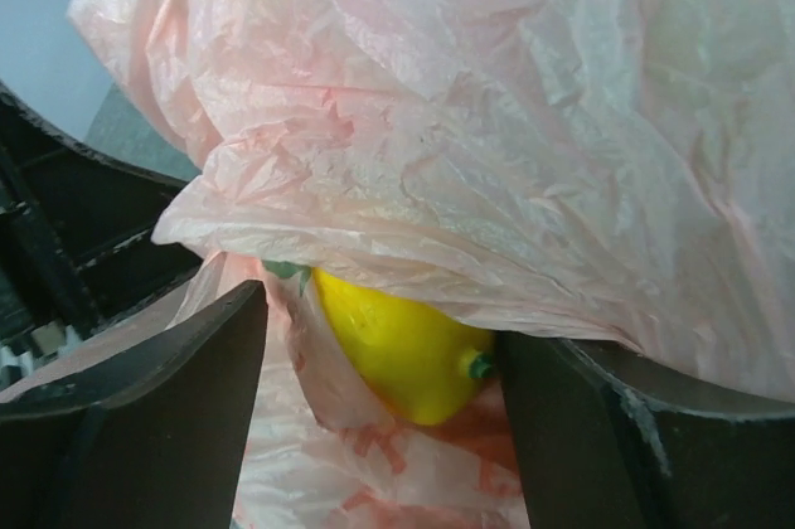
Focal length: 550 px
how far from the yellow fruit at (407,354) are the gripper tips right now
I'd put it at 1.2 inches.
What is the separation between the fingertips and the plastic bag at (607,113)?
Estimated at 2.9 inches.
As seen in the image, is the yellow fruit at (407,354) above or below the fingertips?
The yellow fruit at (407,354) appears below the fingertips in the image.
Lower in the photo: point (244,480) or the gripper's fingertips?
In the photo, point (244,480) appears lower than the gripper's fingertips.
